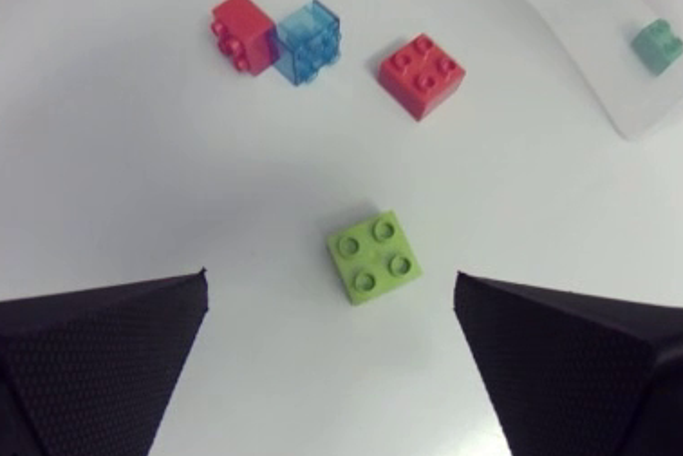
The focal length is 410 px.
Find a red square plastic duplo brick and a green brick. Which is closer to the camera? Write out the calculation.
Red square plastic duplo brick: pixel (418, 75), depth ≈ 19.3 cm
Green brick: pixel (371, 250), depth ≈ 17.0 cm
Depths: 17.0 < 19.3
Answer: green brick
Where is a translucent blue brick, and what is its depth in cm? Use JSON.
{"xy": [309, 28], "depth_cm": 18.9}
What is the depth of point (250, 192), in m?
0.196
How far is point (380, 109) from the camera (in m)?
0.210
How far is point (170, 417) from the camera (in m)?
0.162
